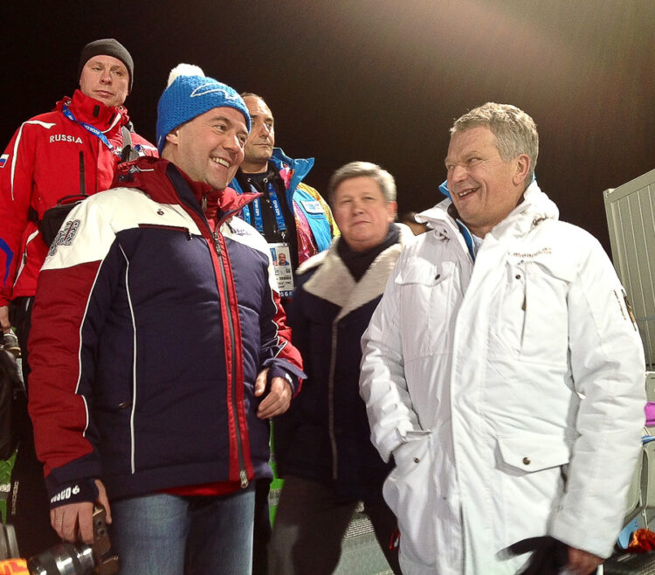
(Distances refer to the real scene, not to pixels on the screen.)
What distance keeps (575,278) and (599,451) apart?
0.39 meters

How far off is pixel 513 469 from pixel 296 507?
0.70m

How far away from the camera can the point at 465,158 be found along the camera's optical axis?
166cm

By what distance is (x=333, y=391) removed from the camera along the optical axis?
1.88 metres

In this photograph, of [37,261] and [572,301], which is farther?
[37,261]

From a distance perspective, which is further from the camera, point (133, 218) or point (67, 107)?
point (67, 107)

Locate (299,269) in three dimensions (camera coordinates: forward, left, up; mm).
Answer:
(2104, 95, 62)

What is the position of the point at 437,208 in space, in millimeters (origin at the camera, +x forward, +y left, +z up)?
(1662, -302, 216)

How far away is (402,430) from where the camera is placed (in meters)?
1.48

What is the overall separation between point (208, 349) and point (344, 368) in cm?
57

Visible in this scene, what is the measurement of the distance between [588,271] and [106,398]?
3.76ft

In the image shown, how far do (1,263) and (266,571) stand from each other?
1.32 m

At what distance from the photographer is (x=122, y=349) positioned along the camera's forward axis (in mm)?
1389

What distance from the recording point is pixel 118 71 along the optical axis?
2.51 meters

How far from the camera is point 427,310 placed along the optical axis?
5.07ft

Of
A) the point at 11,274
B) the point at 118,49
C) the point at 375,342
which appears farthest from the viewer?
the point at 118,49

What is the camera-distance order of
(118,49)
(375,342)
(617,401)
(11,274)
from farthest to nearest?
(118,49), (11,274), (375,342), (617,401)

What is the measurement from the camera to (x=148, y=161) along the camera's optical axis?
1.60 meters

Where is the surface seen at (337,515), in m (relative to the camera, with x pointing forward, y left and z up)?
(1.81, -0.03, -0.68)

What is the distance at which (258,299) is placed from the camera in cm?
164

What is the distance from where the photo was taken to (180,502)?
1373mm

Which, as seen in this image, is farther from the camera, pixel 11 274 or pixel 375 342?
pixel 11 274

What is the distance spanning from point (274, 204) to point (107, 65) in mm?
873
